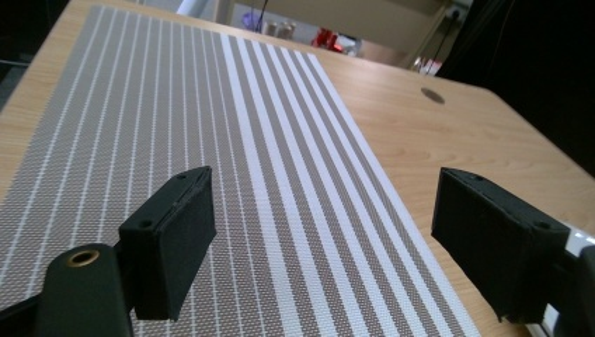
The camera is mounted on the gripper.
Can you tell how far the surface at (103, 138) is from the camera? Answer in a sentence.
The estimated depth of the surface at (103, 138) from the camera is 228 mm.
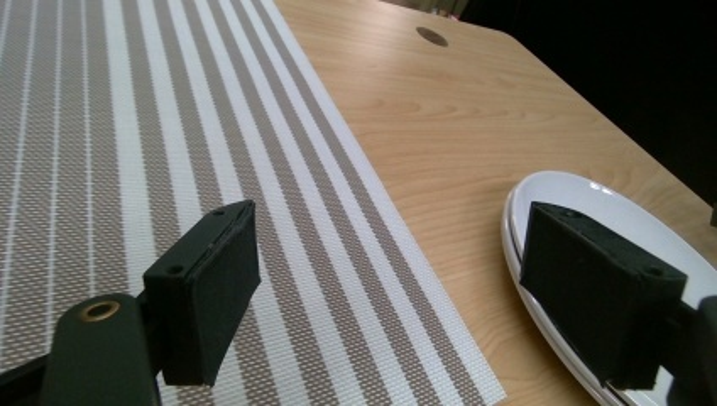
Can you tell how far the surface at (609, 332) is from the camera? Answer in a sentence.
The estimated depth of the surface at (609, 332) from the camera is 70 mm.
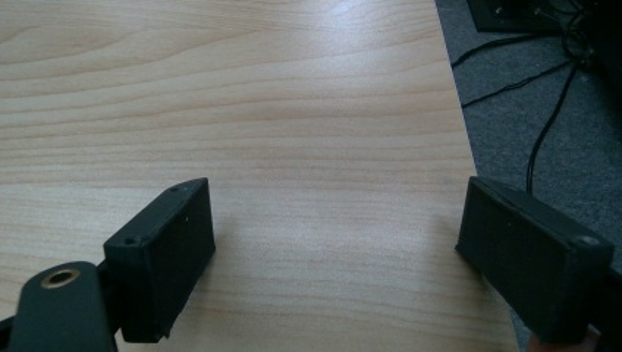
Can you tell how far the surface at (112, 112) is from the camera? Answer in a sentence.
The estimated depth of the surface at (112, 112) from the camera is 129 mm.
